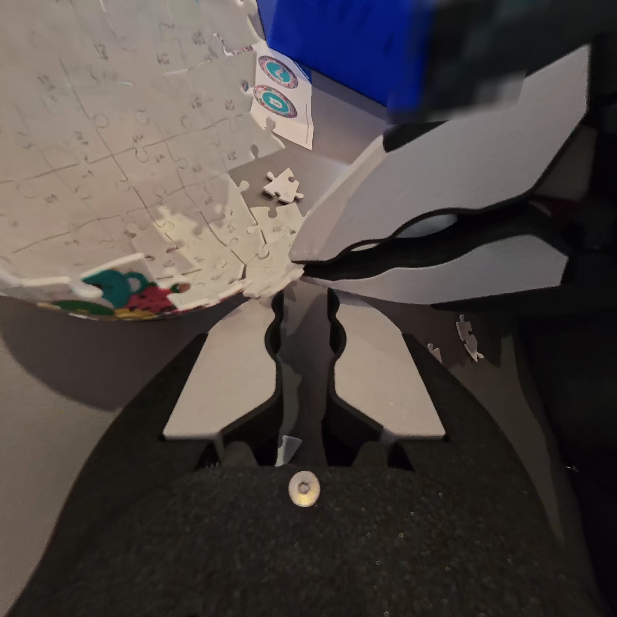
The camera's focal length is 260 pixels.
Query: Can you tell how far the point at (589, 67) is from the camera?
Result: Depth: 5.2 cm.
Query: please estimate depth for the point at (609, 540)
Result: Roughly 21.9 cm from the viewpoint.
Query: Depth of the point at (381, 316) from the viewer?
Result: The depth is 10.3 cm.
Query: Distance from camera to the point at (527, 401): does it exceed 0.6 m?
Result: No.
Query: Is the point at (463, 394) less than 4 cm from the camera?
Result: No.
